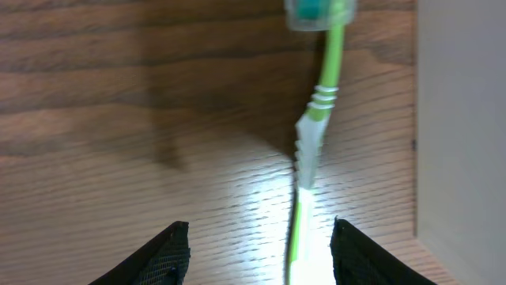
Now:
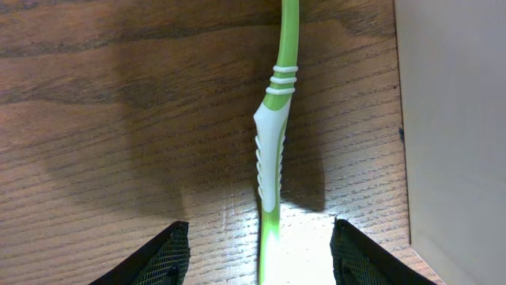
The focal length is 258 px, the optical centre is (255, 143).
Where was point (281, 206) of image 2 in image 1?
[312, 198]
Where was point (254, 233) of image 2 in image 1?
[287, 221]
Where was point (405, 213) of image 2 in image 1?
[412, 209]
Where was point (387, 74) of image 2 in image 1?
[406, 95]
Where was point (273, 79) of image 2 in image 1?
[315, 96]
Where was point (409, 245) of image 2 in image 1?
[414, 237]
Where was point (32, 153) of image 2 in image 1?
[107, 147]
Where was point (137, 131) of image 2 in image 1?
[197, 132]
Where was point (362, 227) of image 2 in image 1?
[376, 220]
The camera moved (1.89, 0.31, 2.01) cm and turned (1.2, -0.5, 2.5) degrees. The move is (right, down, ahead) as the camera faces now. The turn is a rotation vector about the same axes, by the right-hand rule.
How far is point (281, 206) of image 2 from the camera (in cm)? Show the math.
Same point in image 1: (312, 198)
Lens distortion: small
Corrected for the turn = (312, 198) rotated by (-1.2, 0.5, -2.5) degrees = (317, 201)
Parallax in x = 317 - 281 = 36 px
Pixels from centre = 317 - 255 = 62 px
Depth = (focal length * move right - pixels from centre * move ahead) / parallax = (258 * 1.89 - 62 * 2.01) / 36 = (487.62 - 124.62) / 36 = 363 / 36 = 10.1 cm
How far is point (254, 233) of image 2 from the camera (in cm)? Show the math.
Same point in image 1: (287, 221)
Lens distortion: small
Corrected for the turn = (287, 221) rotated by (-1.2, 0.5, -2.5) degrees = (293, 225)
Parallax in x = 293 - 254 = 39 px
Pixels from centre = 293 - 255 = 38 px
Depth = (focal length * move right - pixels from centre * move ahead) / parallax = (258 * 1.89 - 38 * 2.01) / 39 = (487.62 - 76.38) / 39 = 411.24 / 39 = 10.5 cm
